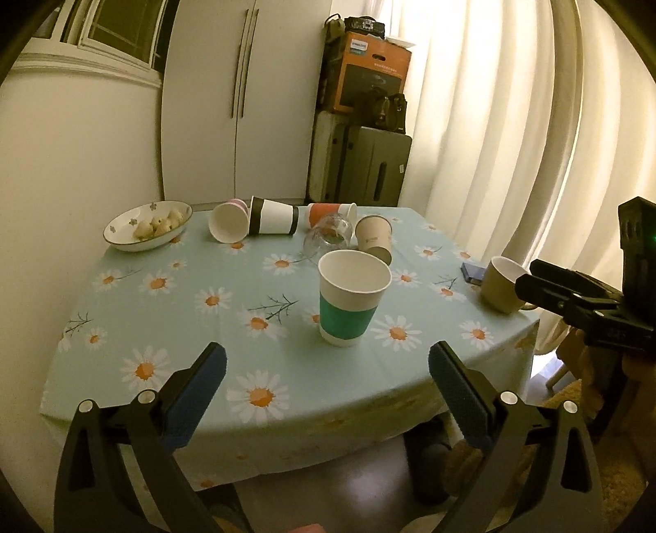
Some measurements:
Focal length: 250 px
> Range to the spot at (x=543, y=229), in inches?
26.1 inches
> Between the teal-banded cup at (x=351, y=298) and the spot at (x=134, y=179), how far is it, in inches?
52.3 inches
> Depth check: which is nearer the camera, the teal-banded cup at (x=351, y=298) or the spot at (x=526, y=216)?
The teal-banded cup at (x=351, y=298)
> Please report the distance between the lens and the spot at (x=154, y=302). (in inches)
11.2 inches
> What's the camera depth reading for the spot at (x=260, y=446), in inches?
8.2 inches
